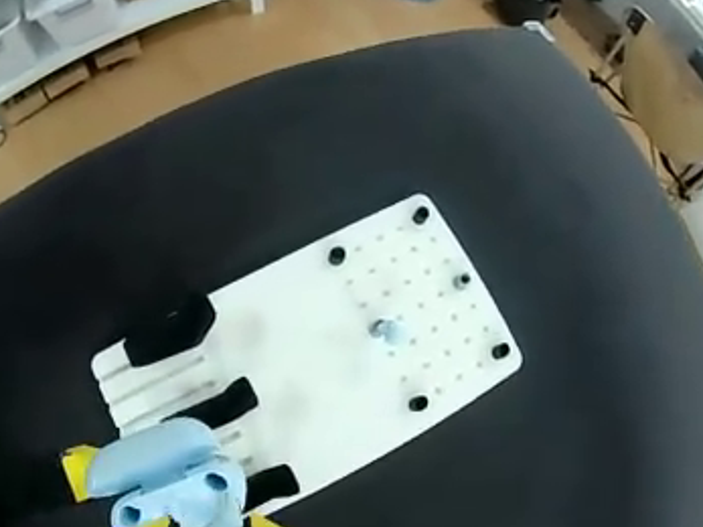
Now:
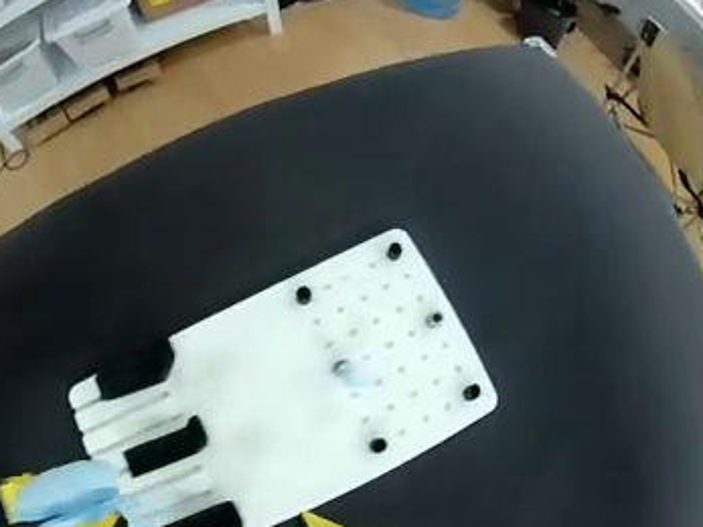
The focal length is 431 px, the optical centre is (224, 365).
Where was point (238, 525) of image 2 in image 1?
[291, 489]
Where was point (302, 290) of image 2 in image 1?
[337, 251]
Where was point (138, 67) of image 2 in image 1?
[118, 46]
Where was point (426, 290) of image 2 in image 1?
[452, 254]
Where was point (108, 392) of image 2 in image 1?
[137, 358]
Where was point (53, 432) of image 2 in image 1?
[79, 404]
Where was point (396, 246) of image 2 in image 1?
[422, 210]
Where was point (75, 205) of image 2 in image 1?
[87, 169]
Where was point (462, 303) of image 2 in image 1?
[486, 266]
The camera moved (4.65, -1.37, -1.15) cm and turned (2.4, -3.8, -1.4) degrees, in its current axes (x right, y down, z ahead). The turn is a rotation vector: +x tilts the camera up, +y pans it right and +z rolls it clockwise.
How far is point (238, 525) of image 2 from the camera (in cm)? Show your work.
In image 1: (291, 489)
Lens distortion: too large to triangulate
Depth by eye ≈ 25.1 cm
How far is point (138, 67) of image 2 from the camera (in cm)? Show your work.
In image 1: (118, 46)
Lens distortion: too large to triangulate
Depth by eye ≈ 132.7 cm
